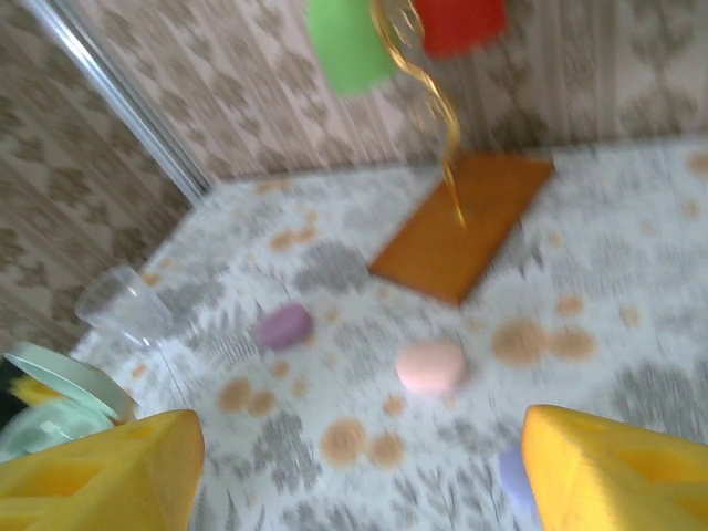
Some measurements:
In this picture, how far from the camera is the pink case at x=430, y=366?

357 millimeters

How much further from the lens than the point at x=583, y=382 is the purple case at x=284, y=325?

139 millimeters

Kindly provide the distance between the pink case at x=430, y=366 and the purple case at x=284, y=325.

176 millimeters

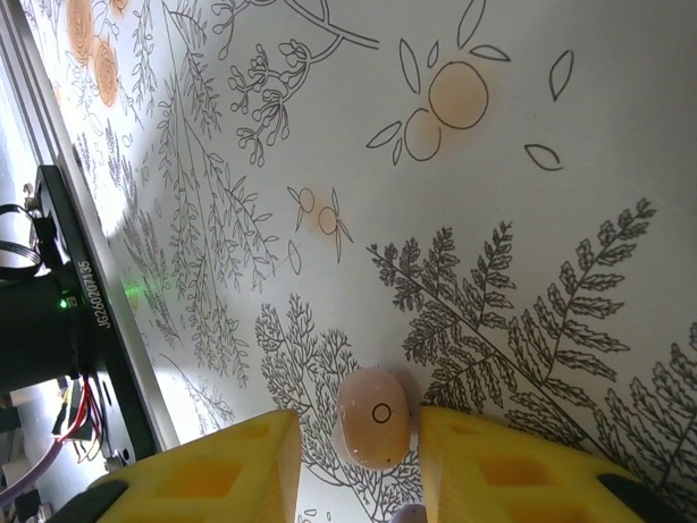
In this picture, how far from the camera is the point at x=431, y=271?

89 millimeters

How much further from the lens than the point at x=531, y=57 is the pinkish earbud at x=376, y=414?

23 millimeters

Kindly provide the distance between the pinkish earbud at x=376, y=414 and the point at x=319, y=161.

60 millimeters

